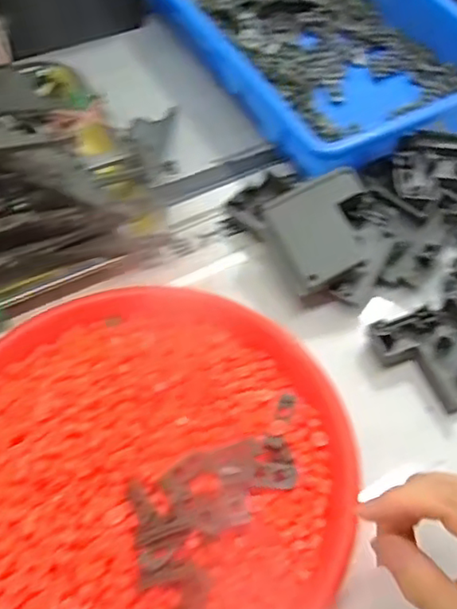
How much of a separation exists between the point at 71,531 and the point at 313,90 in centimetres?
45.4

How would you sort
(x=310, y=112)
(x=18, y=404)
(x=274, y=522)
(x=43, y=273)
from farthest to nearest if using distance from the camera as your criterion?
(x=310, y=112), (x=43, y=273), (x=18, y=404), (x=274, y=522)

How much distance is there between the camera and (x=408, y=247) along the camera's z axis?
1.583 ft

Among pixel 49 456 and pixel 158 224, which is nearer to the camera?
pixel 49 456

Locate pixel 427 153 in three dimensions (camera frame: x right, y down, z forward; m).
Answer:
(0.169, -0.129, 0.509)

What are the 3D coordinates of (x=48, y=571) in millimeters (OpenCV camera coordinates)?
(-95, 141, 332)

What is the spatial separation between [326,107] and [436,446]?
13.76 inches

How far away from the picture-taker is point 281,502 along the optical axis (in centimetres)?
36.2

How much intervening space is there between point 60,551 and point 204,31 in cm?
46.6

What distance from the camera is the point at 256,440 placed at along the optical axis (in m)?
0.372

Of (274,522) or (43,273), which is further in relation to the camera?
(43,273)

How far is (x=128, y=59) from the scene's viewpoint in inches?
25.64

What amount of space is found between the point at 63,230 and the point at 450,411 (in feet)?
0.999

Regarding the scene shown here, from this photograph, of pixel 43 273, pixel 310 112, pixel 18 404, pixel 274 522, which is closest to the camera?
pixel 274 522

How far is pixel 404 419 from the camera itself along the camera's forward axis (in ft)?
1.348

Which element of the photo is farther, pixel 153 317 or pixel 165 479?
pixel 153 317

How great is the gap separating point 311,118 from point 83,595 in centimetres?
43.1

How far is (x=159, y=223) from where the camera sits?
0.494 metres

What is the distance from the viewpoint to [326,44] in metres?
0.634

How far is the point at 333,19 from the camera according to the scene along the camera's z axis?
65.6 centimetres

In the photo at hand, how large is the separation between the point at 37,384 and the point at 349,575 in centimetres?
22.4

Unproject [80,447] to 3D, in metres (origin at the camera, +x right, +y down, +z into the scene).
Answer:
(-0.088, 0.085, 0.371)

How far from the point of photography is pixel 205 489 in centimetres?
36.1
